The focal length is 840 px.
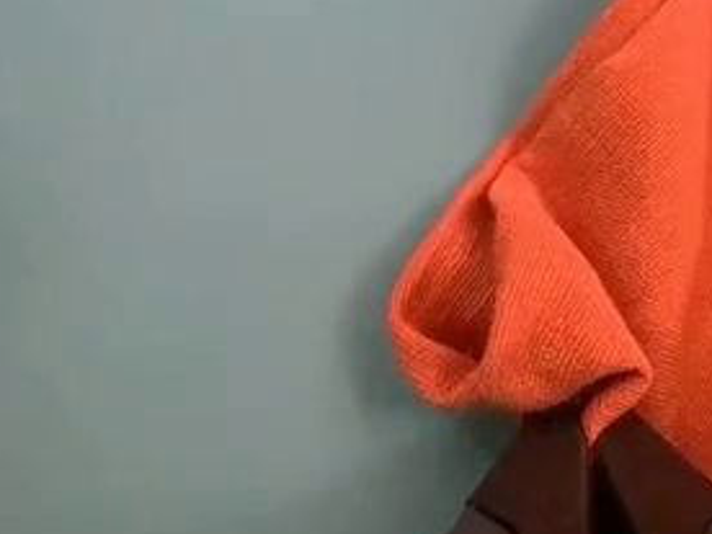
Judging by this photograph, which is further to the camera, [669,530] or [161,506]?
[161,506]

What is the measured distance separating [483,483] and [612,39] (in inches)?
3.05

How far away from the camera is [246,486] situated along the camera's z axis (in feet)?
0.350

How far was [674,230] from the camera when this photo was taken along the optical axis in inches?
4.72

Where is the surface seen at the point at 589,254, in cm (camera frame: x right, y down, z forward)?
(3.5, -0.2, 11.9)

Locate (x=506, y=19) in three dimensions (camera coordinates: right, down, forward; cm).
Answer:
(2.5, -4.1, 13.7)

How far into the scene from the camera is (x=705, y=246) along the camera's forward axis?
12.4cm

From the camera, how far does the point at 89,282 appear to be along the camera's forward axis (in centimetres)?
10.9

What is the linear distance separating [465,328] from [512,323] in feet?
0.033

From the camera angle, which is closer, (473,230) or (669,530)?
(669,530)

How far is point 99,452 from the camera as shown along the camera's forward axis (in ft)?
0.343

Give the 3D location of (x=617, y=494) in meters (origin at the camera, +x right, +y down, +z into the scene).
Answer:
(0.024, 0.021, 0.074)

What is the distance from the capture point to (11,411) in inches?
4.11

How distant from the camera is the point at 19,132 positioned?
11.2 centimetres

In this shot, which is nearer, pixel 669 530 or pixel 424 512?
pixel 669 530

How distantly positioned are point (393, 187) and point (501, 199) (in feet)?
0.055

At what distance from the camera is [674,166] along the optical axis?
0.398 ft

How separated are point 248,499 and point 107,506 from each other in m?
0.016

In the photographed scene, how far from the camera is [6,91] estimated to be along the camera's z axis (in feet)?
0.371

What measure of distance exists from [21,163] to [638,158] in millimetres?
84
